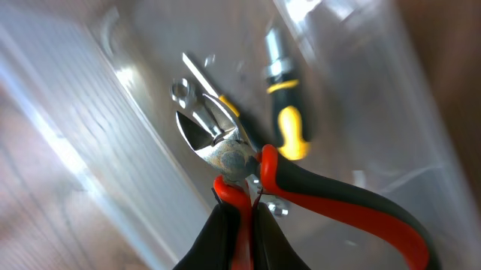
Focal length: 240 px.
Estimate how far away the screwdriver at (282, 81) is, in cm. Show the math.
Physical size ≈ 12.1 cm
Edges: (273, 27), (295, 159)
Size in pixels = sqrt((295 - 273)^2 + (159 - 27)^2) = 134 px
Distance = focal length * physical size / size in pixels = 240 * 12.1 / 134 = 21.7 cm
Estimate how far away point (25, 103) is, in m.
0.22
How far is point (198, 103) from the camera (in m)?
0.23
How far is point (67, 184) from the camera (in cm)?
23.9
